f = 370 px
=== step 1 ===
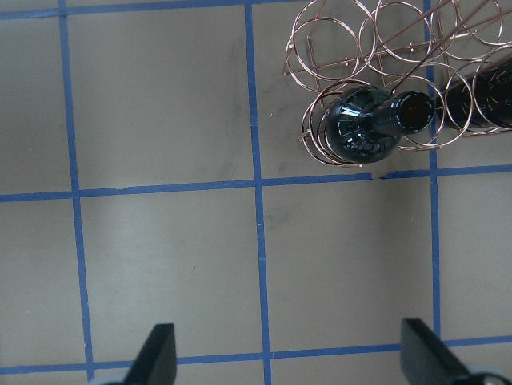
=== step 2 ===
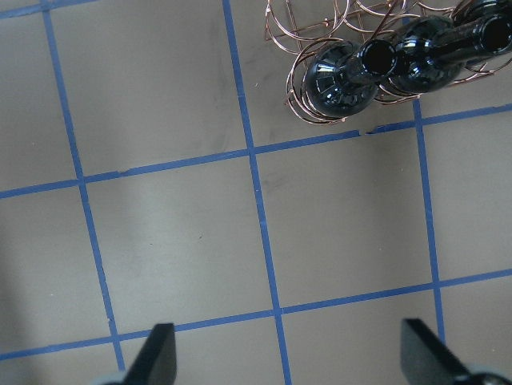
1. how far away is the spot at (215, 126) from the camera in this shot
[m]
0.515m
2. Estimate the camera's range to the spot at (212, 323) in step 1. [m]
0.508m
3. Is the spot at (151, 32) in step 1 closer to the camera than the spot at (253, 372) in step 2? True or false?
True
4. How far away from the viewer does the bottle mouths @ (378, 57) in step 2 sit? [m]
0.260m
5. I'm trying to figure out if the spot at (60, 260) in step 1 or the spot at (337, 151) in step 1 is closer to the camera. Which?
The spot at (337, 151) in step 1
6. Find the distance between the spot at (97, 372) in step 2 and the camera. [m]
0.556m
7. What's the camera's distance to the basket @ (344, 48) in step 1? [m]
0.488m
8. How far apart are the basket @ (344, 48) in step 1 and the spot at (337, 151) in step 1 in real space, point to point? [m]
0.214m
